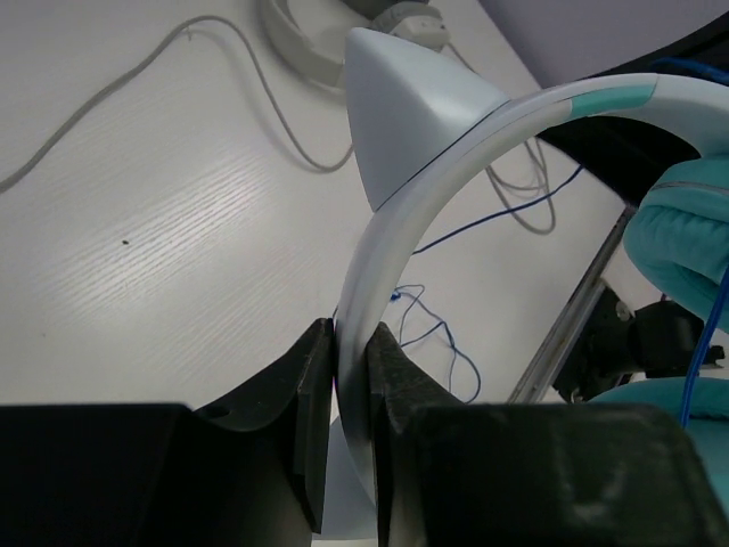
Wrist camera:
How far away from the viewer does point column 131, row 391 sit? 13.0 inches
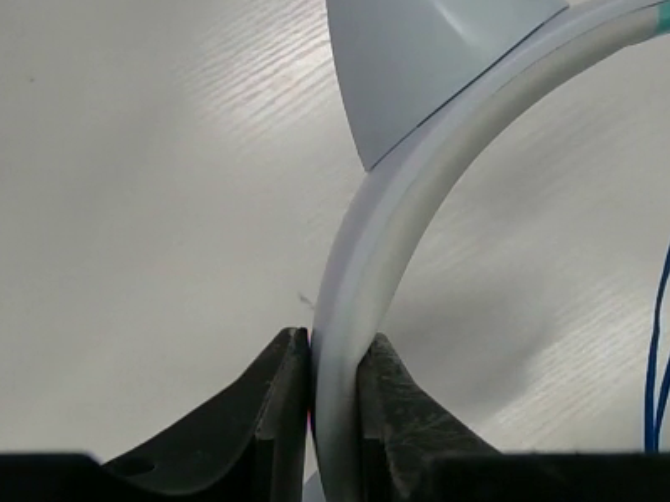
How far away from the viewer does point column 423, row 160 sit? 4.7 inches
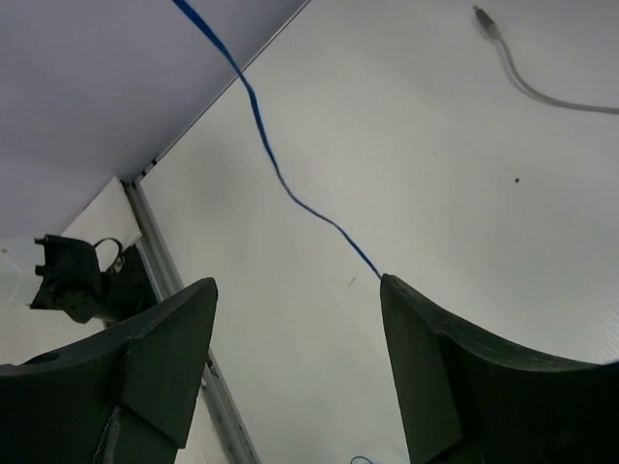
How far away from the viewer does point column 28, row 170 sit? 25.3 inches
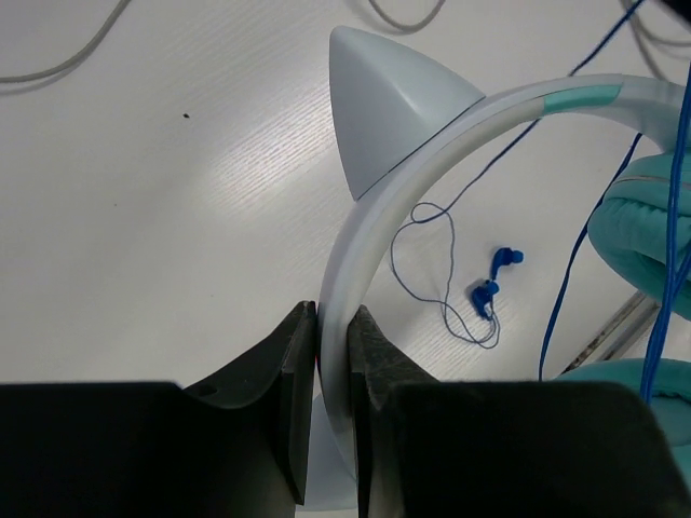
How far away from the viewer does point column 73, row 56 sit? 12.4 inches
